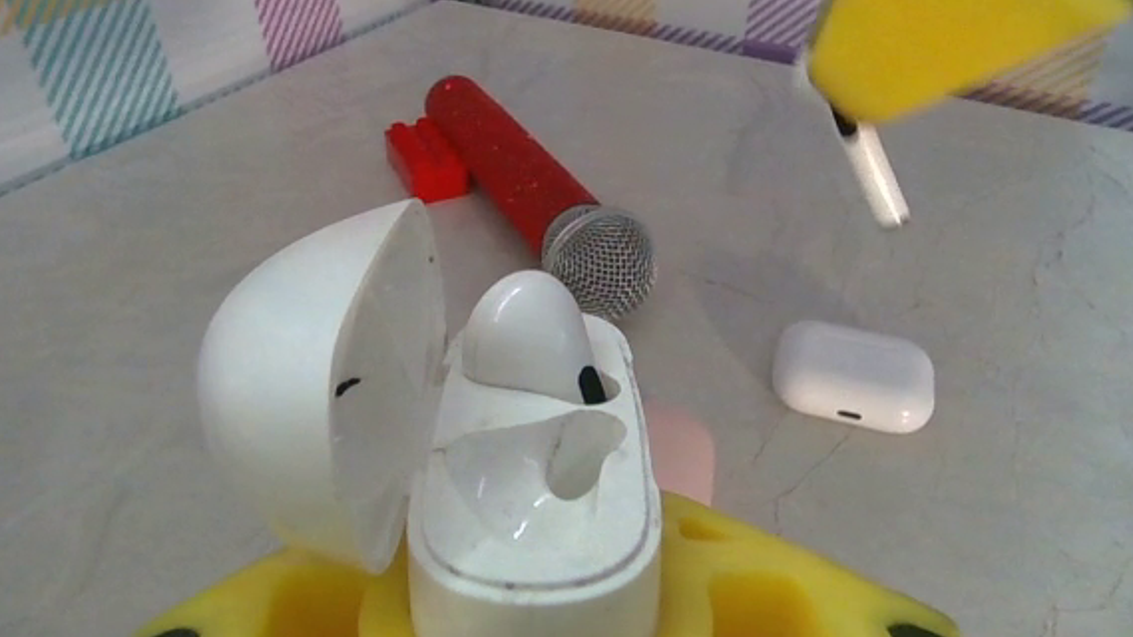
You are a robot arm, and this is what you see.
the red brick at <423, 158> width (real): 34 mm
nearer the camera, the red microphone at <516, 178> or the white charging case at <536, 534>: the white charging case
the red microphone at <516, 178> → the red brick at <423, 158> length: 72 mm
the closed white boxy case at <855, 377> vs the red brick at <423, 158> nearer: the closed white boxy case
